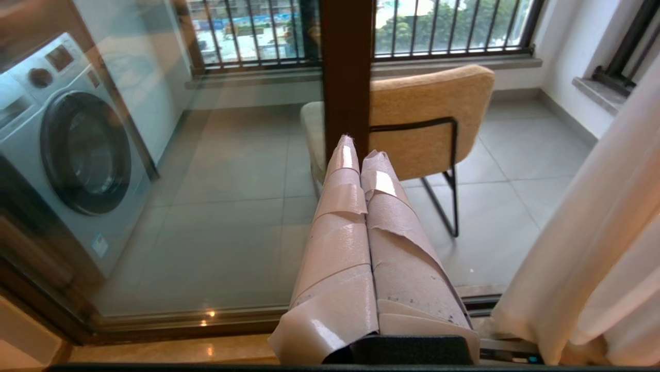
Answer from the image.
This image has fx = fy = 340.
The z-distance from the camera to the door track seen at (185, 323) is 115.2 cm.
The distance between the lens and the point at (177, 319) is 114.9 cm.
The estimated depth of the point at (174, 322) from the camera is 115.4 cm.
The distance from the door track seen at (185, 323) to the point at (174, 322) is 4.2 cm.
